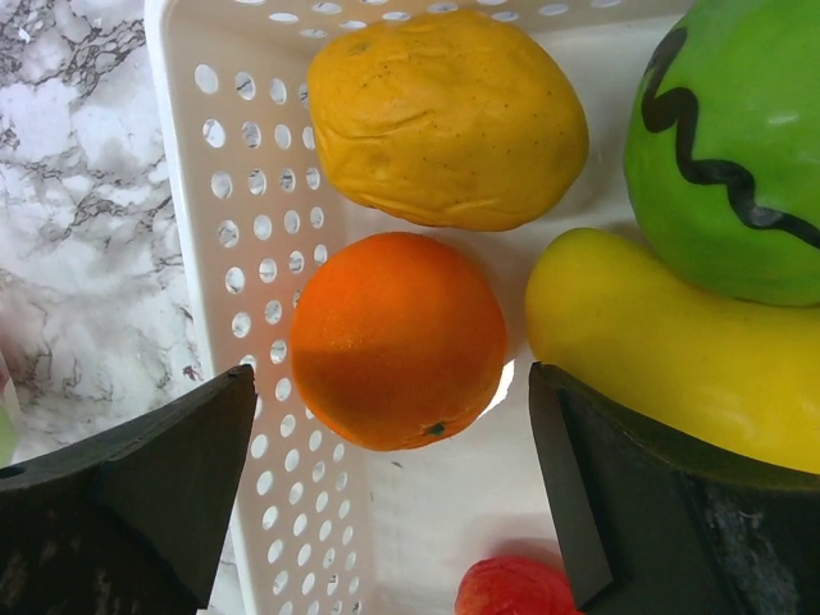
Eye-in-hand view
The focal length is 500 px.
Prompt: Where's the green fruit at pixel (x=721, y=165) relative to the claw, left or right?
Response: Right.

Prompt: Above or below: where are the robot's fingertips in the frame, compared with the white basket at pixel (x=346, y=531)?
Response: Above.

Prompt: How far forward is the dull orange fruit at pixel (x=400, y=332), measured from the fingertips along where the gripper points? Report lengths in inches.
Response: 0.3in.

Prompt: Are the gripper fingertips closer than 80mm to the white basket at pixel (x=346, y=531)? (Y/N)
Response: N.

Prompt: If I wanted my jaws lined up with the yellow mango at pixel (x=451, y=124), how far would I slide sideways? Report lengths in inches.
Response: 0.6in to the right.

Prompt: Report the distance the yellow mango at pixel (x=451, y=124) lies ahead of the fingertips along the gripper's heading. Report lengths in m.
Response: 0.039m.

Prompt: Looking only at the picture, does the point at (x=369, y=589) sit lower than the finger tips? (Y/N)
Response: Y.

